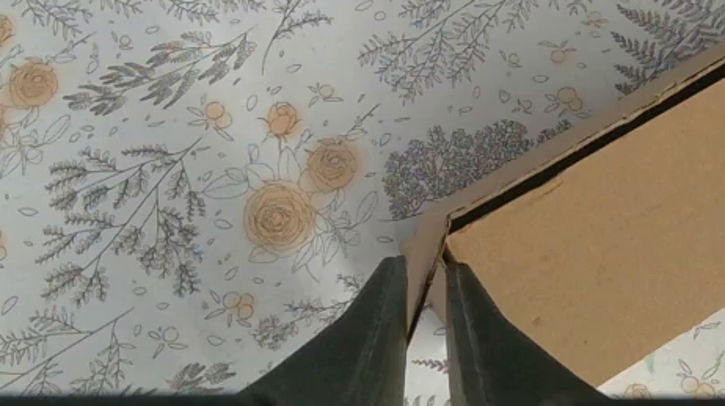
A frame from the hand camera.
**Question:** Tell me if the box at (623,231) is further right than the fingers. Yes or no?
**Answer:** yes

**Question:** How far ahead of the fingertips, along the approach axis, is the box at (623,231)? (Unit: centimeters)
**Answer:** The box at (623,231): 3.3 cm.

